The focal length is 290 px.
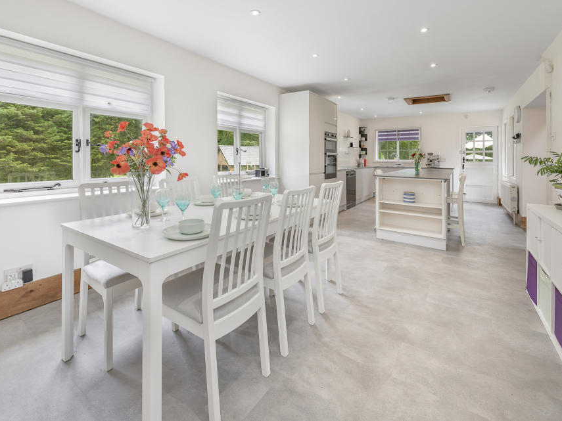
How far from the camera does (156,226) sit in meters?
1.67

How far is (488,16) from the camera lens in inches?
109

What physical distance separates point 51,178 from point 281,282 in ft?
7.54

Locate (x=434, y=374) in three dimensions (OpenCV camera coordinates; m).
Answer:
(0.80, 0.86, 1.55)

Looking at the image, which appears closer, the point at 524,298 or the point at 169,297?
the point at 169,297

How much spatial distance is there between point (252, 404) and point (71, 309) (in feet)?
3.68

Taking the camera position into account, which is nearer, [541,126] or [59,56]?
[59,56]

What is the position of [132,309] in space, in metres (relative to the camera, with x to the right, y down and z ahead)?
(-1.13, 0.75, 2.22)

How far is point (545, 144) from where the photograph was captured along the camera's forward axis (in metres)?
4.92

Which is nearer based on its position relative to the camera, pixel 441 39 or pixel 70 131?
pixel 70 131

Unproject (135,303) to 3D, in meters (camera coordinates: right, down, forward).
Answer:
(-1.16, 0.73, 2.32)

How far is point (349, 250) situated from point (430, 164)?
5888 millimetres

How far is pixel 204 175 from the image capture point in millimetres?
3751

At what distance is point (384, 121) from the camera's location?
9034 mm

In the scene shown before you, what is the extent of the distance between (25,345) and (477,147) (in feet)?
31.3

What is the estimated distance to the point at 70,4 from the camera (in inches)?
95.3

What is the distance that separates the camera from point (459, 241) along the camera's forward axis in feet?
13.5

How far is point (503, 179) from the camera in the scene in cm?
717

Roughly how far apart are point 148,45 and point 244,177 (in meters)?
2.19

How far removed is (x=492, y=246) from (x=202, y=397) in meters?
4.01

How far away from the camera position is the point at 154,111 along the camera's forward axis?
10.8ft

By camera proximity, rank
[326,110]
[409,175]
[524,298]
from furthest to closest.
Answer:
[326,110] > [409,175] > [524,298]

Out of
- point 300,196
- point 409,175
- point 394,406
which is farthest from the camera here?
point 409,175
